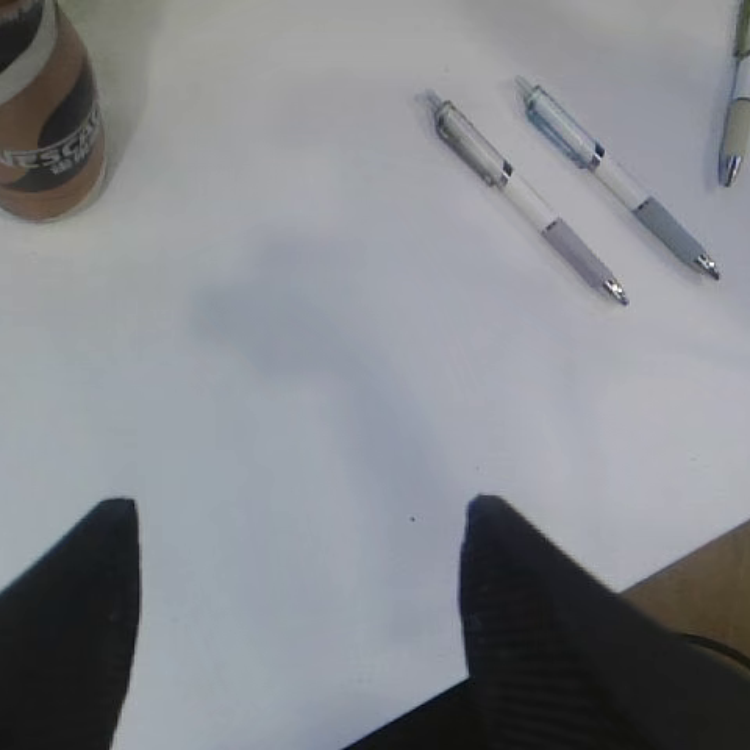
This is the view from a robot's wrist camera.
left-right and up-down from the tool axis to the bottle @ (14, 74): 9.5 cm to the left and 6.6 cm up
